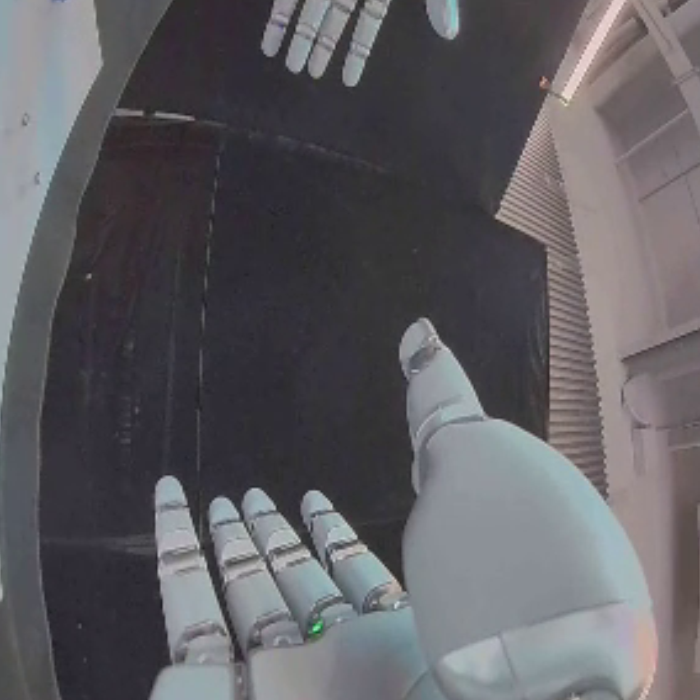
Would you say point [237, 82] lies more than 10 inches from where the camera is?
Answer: yes
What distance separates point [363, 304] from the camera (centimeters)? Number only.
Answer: 91.1
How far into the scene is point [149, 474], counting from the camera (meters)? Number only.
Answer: 0.693
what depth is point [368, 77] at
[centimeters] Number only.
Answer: 86.3
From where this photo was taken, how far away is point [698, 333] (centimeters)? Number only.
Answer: 112.6
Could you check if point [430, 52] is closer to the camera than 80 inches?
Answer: yes
